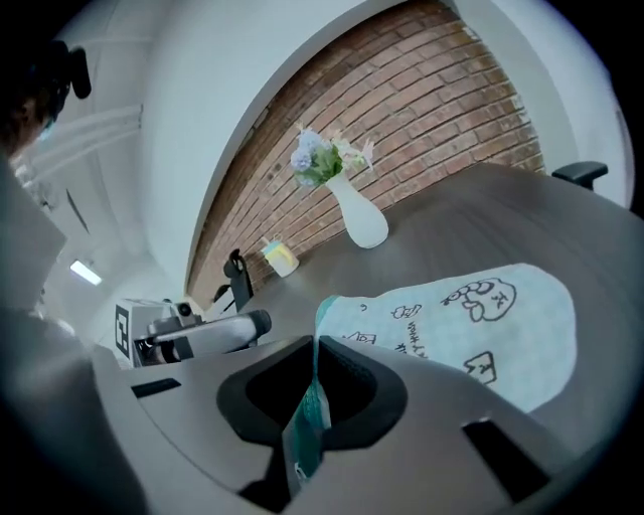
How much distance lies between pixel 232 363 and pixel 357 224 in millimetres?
365

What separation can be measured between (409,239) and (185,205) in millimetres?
1382

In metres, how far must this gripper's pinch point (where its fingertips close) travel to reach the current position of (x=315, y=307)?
0.223

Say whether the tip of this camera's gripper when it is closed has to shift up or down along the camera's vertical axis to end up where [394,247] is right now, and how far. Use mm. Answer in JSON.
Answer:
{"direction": "up", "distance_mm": 80}

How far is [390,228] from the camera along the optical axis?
40.2 cm

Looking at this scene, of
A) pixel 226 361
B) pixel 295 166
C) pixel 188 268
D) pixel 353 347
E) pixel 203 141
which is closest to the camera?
pixel 226 361

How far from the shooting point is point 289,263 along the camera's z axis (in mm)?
675

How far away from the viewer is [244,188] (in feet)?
2.599

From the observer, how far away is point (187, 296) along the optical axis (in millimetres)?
2901

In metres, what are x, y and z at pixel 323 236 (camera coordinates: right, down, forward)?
(0.027, -0.122, 0.777)

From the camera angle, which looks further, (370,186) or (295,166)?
(370,186)

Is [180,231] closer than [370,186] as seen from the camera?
No

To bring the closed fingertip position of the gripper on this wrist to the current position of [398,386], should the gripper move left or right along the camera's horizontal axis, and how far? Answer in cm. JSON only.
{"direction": "right", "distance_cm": 3.8}

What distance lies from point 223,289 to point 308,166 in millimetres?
1453

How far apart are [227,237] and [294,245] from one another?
2.067 ft

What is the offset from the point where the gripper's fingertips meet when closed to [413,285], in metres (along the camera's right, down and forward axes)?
(0.145, -0.017, 0.093)

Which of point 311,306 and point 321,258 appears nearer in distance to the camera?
point 311,306

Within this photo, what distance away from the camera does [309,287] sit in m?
0.436

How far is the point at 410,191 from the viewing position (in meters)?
0.505

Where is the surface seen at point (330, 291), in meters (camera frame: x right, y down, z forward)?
(0.028, 0.070, 0.341)

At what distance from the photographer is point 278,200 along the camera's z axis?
0.760m

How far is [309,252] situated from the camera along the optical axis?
0.793 metres

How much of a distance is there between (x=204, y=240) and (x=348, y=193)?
1.523 meters

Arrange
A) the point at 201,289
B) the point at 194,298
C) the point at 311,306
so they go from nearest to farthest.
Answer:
the point at 311,306
the point at 201,289
the point at 194,298

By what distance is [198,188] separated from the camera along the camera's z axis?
740 mm

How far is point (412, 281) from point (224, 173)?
3.293ft

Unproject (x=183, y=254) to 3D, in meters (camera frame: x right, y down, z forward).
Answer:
(-1.558, -0.064, 1.424)
